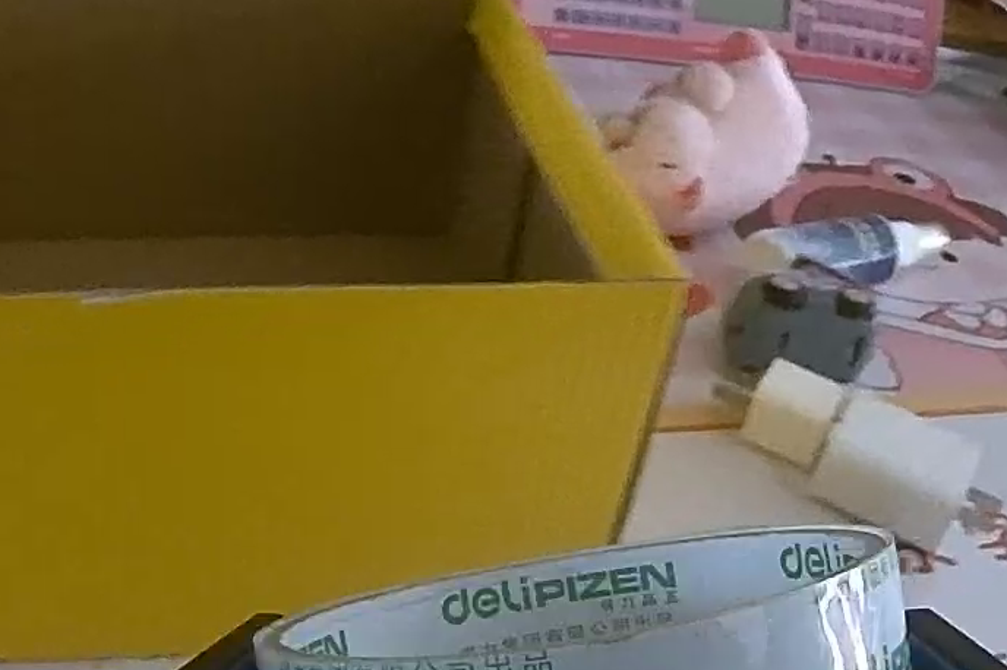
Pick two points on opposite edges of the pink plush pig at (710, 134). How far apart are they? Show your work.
Actual span ≈ 7.0 cm
Opposite edges: (673, 76), (756, 205)
Apparent span = √((756 − 673)² + (205 − 76)²) = 153 px
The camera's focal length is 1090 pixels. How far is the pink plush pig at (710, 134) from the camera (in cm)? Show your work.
Depth = focal length × actual span ÷ apparent span = 1090 × 7.0 ÷ 153 = 49.9 cm
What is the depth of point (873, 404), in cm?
37.9
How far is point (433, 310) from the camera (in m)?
0.225
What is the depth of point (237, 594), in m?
0.262
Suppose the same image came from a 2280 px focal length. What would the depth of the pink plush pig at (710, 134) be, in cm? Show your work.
Depth = focal length × actual span ÷ apparent span = 2280 × 7.0 ÷ 153 = 104.3 cm
